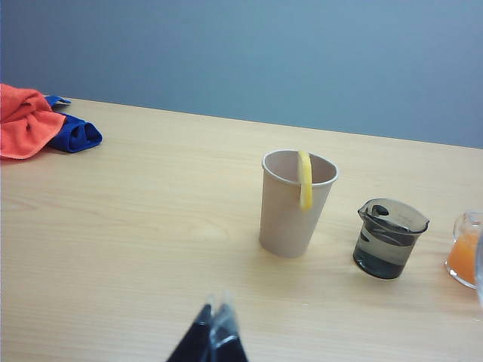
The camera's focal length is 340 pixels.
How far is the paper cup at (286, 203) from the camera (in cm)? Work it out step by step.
Real size ≈ 5.8 cm
Edges: (262, 202), (323, 205)
Apparent size = √((323 - 262)² + (205 - 202)²) = 61 px
Distance = focal length · real size / apparent size = 340 · 5.8 / 61 = 32.3 cm
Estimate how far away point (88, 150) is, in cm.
50.2
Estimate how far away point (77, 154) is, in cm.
48.8
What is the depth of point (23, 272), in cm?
29.1
